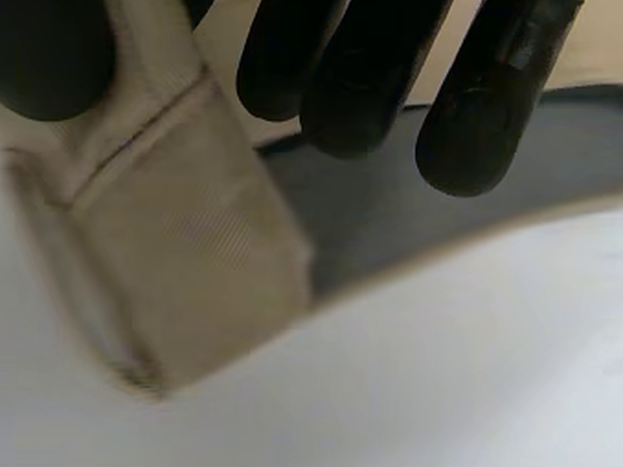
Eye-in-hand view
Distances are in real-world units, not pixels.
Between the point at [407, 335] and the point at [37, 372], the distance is 3.8 in.
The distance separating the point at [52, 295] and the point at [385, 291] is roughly 3.5 in.
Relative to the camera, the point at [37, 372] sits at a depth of 6.8 in.
